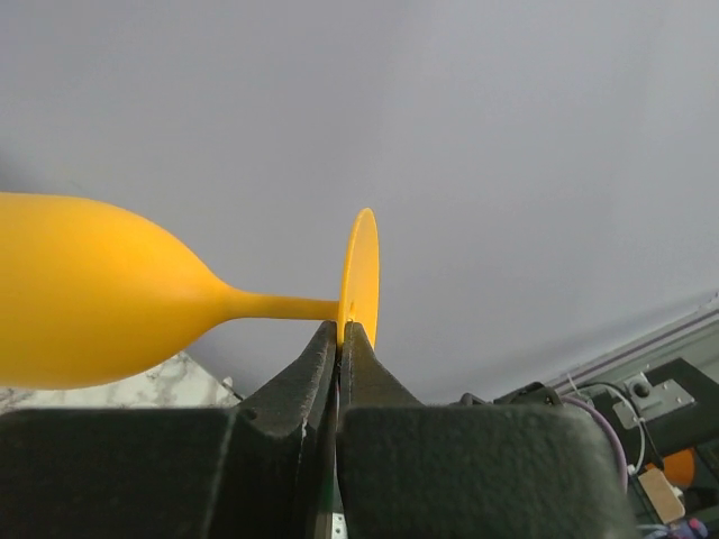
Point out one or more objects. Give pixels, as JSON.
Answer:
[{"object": "wine glass", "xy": [101, 292]}]

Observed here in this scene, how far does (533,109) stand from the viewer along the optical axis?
574 millimetres

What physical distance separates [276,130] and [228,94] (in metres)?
0.078

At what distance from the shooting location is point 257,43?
1.832ft

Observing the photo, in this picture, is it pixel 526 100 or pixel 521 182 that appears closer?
pixel 526 100

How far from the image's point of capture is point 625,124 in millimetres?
575

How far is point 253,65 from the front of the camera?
0.573 m

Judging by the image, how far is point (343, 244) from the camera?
2.304 ft

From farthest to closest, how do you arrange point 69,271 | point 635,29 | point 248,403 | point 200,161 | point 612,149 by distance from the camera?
point 200,161 → point 612,149 → point 635,29 → point 69,271 → point 248,403

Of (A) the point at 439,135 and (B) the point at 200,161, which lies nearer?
(A) the point at 439,135

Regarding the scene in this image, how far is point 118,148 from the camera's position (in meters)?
0.645

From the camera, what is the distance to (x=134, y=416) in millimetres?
34

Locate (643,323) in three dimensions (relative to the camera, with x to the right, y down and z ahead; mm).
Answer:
(482, 84, 750)

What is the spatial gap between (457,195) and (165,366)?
545 millimetres

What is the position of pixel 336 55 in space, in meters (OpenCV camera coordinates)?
(-0.034, -0.280, 0.558)

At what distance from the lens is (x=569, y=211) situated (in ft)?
2.124

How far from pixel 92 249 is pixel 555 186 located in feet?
2.023

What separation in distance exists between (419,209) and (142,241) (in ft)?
1.763
